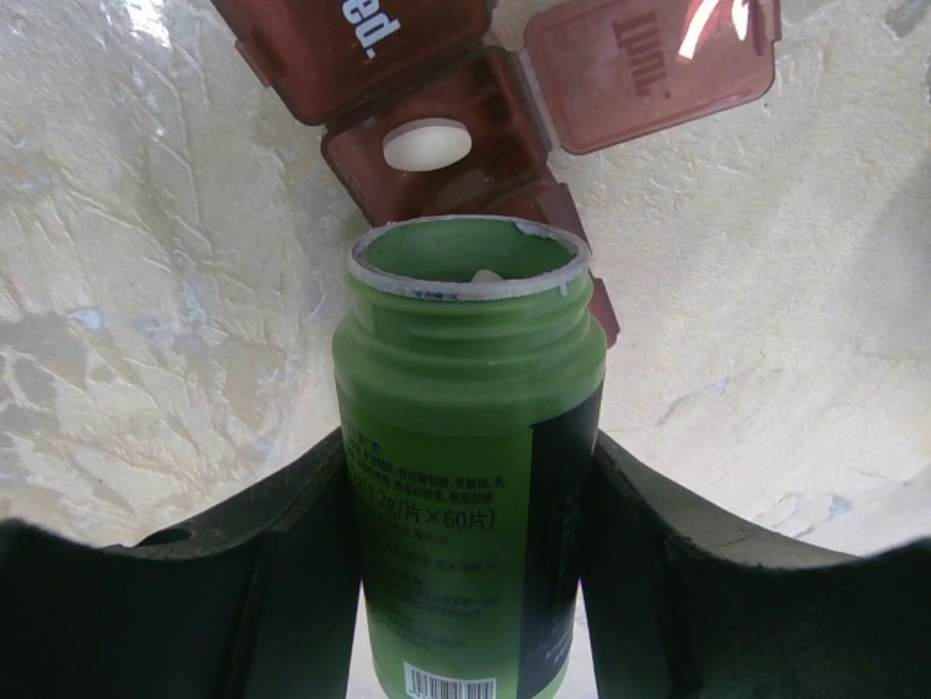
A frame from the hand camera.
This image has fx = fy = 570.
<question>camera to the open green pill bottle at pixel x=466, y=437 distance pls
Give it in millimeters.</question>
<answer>It's 86mm away.</answer>
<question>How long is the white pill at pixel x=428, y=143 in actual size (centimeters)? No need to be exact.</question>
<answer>It comes to about 2cm.</answer>
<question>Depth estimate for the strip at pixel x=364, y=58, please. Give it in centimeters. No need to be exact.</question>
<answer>About 9cm from the camera.</answer>
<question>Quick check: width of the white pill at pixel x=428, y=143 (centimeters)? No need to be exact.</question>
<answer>It measures about 1cm.</answer>
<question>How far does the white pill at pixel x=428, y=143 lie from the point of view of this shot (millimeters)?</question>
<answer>Approximately 113mm.</answer>
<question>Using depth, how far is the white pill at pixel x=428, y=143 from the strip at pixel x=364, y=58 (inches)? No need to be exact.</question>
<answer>My estimate is 1in.</answer>
